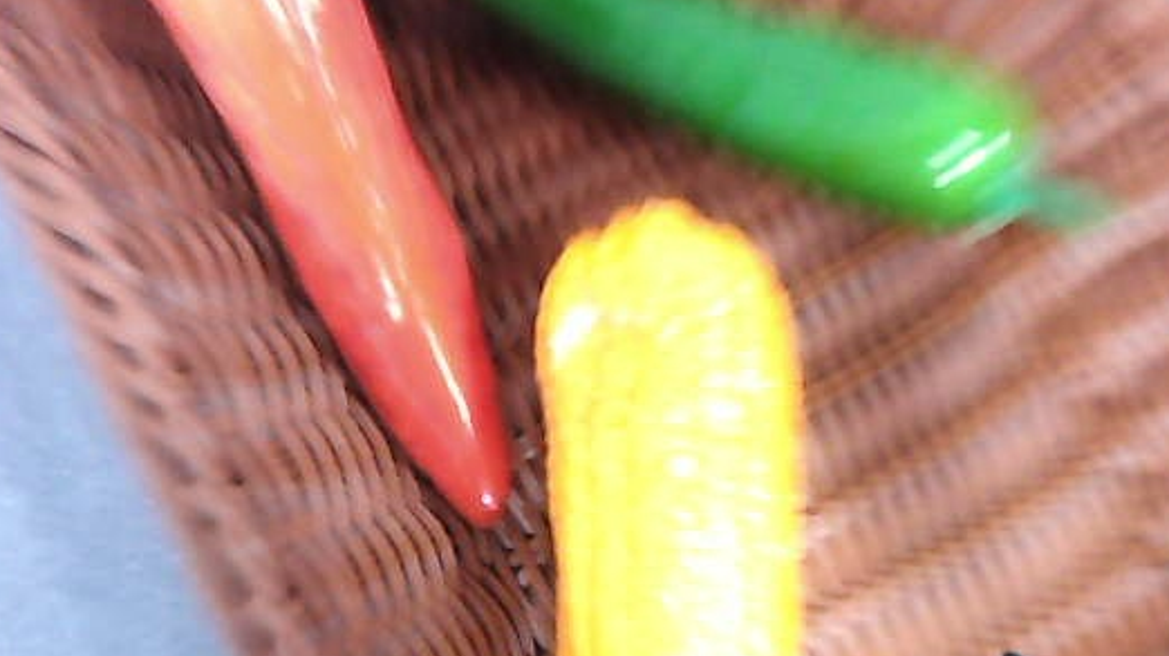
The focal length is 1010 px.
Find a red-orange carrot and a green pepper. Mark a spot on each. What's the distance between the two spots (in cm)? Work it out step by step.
Red-orange carrot: at (319, 175), depth: about 19.2 cm
Green pepper: at (769, 81), depth: about 20.8 cm
Difference in the image plane: about 8.9 cm
Depth difference = 20.8 - 19.2 = 1.6 cm
Distance = sqrt(difference in the image plane^2 + depth difference^2) = sqrt(8.9^2 + 1.6^2) = 9.0 cm
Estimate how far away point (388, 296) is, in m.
0.197
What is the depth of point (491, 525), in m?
0.209
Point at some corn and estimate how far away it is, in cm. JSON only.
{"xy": [670, 578], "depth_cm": 17.3}
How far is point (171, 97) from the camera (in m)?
0.202
